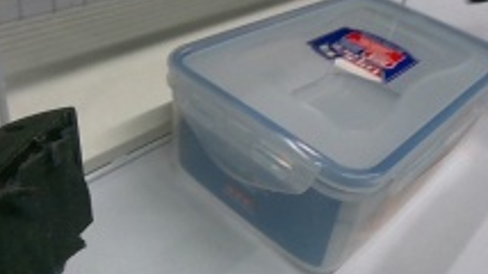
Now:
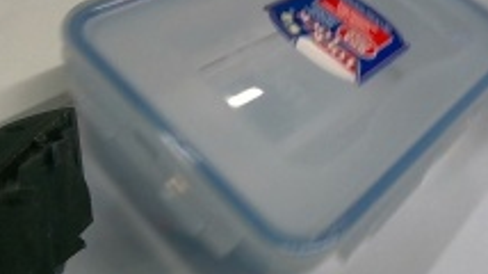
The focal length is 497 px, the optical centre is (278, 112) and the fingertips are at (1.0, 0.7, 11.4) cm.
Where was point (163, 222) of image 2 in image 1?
[245, 205]
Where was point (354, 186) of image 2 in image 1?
[393, 141]
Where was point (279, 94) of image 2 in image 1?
[327, 90]
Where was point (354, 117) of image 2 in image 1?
[386, 102]
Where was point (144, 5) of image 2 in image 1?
[221, 46]
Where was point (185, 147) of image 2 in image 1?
[266, 120]
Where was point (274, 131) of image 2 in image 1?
[329, 111]
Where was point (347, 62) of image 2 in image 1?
[374, 71]
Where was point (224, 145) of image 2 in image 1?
[294, 119]
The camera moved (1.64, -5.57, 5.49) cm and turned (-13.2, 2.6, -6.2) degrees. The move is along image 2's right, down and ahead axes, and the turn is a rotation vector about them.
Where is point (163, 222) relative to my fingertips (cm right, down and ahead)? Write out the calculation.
In image 1: (245, 205)
Lens distortion: small
Corrected for the turn = (245, 205) rotated by (13.2, -2.6, 6.2) degrees = (219, 85)
Disparity in y = 85 - 222 = -137 px
Pixels from centre = 85 - 112 = -27 px
Depth = (focal length * move down - pixels from centre * move ahead) / disparity = (497 * (-5.57) - (-27) * 5.49) / (-137) = (-2768.29 - (-148.23)) / (-137) = -2620.06 / (-137) = 19.1 cm
Right of the camera = (x - centre x) * depth / focal length = (163 - 278) * 19.1 / 497 = -4.4 cm
Down from the camera = (y - centre y) * depth / focal length = (222 - 112) * 19.1 / 497 = 4.2 cm
Offset = (right, down, depth) - fingertips = (-4.4, 4.2, 19.1) - (1.0, 0.7, 11.4) = (-5.4, 3.5, 7.7) cm
Between the fingers? no
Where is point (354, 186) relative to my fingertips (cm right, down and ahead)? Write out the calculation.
In image 1: (393, 141)
Lens distortion: small
Corrected for the turn = (393, 141) rotated by (13.2, -2.6, 6.2) degrees = (373, 37)
Disparity in y = 37 - 186 = -149 px
Pixels from centre = 37 - 112 = -75 px
Depth = (focal length * move down - pixels from centre * move ahead) / disparity = (497 * (-5.57) - (-75) * 5.49) / (-149) = (-2768.29 - (-411.75)) / (-149) = -2356.54 / (-149) = 15.8 cm
Right of the camera = (x - centre x) * depth / focal length = (354 - 278) * 15.8 / 497 = 2.4 cm
Down from the camera = (y - centre y) * depth / focal length = (186 - 112) * 15.8 / 497 = 2.4 cm
Offset = (right, down, depth) - fingertips = (2.4, 2.4, 15.8) - (1.0, 0.7, 11.4) = (1.4, 1.7, 4.4) cm
Between the fingers? no
